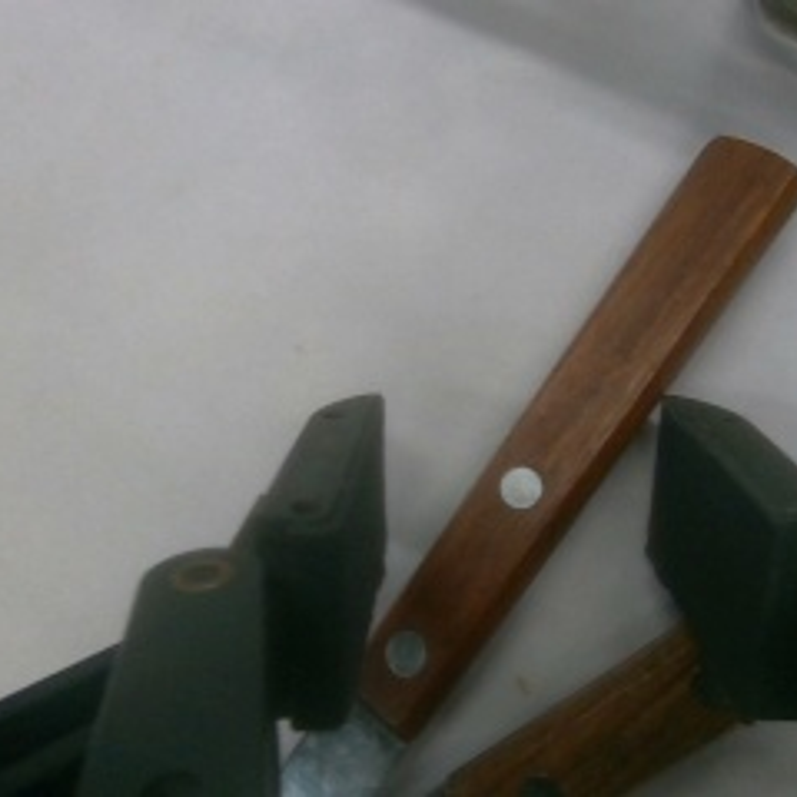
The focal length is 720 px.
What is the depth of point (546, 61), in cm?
12.2
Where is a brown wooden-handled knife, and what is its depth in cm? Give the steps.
Pixel: (715, 224)
Opposite edges: (499, 452), (578, 507)
Apparent size = sqrt((578 - 499)^2 + (507 - 452)^2) = 96 px
Real size ≈ 1.3 cm
Depth = focal length * real size / apparent size = 720 * 1.3 / 96 = 9.8 cm
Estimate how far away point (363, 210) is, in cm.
12.2
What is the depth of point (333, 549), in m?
0.07
